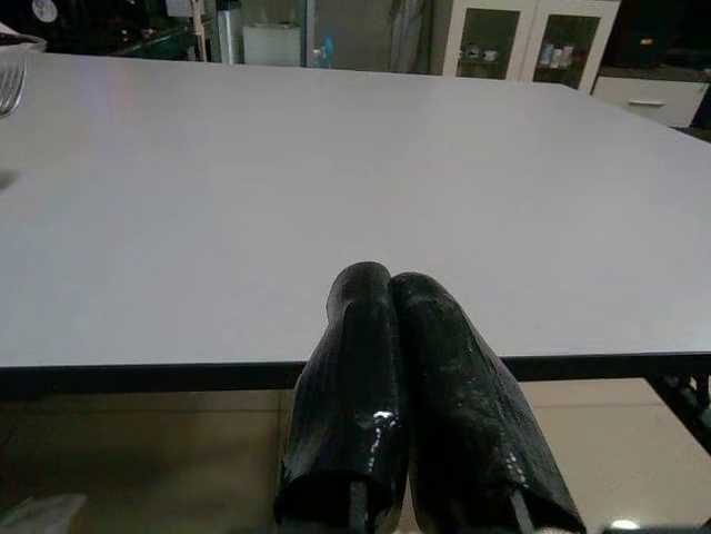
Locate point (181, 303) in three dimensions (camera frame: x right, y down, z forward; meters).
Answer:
(-0.080, 0.018, 0.206)

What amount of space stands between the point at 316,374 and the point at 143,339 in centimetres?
14.7

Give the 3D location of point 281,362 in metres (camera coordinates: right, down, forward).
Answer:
(-0.030, 0.039, 0.180)

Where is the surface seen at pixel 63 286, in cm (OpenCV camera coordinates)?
(-13.8, 1.0, 21.1)

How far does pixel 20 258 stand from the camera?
229 millimetres

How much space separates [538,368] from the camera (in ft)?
0.654

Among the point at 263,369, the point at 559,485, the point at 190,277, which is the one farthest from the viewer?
the point at 190,277

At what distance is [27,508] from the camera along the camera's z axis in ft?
2.588

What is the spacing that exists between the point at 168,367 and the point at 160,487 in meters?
0.828

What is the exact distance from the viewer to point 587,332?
0.692ft

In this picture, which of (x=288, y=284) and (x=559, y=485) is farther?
(x=288, y=284)

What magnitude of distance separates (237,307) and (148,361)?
44 mm

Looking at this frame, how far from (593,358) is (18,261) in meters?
0.281

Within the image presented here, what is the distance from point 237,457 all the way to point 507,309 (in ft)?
2.774

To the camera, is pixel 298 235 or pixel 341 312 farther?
pixel 298 235

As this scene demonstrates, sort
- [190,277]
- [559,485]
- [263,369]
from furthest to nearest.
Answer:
[190,277] > [263,369] > [559,485]

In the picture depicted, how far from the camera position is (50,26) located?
1006 millimetres

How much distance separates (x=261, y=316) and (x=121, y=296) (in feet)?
0.219

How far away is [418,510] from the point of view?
64 mm

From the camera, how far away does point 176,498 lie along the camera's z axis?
32.69 inches

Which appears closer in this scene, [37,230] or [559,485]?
[559,485]

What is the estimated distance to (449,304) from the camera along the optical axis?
0.077 meters

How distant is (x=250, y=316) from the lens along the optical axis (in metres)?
0.202
